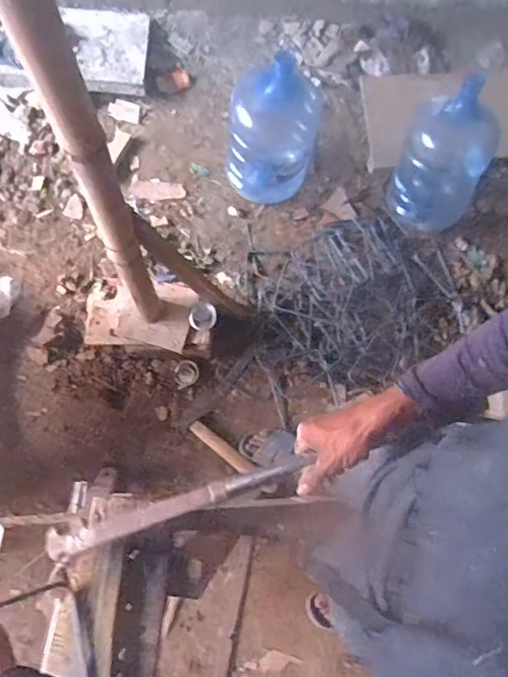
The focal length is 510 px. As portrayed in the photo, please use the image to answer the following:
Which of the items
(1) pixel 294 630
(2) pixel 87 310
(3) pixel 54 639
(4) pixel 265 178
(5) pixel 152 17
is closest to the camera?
(3) pixel 54 639

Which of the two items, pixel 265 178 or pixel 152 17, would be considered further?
pixel 152 17

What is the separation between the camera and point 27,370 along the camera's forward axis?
5.216ft

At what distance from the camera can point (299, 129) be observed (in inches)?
65.34

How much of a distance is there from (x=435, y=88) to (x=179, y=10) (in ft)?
3.471

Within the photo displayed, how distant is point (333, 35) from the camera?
83.04 inches

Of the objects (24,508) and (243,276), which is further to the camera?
(243,276)

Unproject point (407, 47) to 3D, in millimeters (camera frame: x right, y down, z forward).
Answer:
(644, -1225, 2173)

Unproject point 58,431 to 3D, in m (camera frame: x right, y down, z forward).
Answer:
(-0.594, 0.283, 1.543)

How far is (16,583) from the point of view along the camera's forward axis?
1.369m

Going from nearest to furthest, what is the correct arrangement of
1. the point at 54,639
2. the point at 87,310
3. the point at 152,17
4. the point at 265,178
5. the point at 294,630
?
the point at 54,639, the point at 294,630, the point at 87,310, the point at 265,178, the point at 152,17

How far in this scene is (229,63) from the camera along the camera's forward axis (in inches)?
82.90

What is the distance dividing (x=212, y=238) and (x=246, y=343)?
43.4cm

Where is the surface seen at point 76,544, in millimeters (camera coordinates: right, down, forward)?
(-228, 265, 649)

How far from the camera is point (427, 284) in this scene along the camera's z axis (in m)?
1.803

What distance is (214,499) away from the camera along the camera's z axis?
62.5 cm

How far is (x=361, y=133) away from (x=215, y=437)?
136.9cm

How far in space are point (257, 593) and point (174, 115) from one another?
1704mm

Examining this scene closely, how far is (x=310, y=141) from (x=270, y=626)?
1.514 meters

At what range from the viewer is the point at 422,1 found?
200.6 cm

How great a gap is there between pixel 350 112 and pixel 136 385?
4.481 feet

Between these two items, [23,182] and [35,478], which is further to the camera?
[23,182]

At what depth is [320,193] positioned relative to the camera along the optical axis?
214.0 cm
